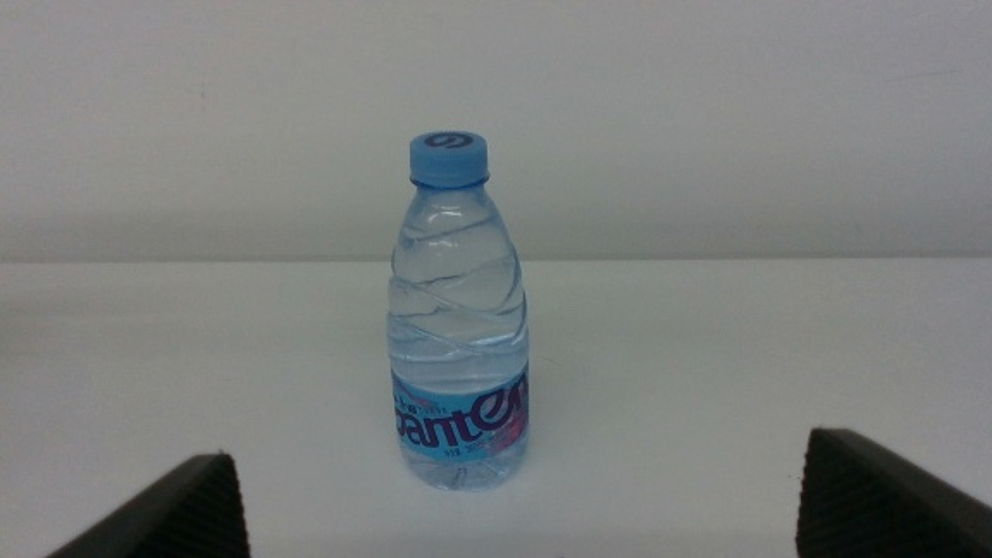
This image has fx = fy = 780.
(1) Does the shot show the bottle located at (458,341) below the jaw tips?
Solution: no
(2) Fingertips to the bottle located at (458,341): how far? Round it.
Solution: ~8 inches
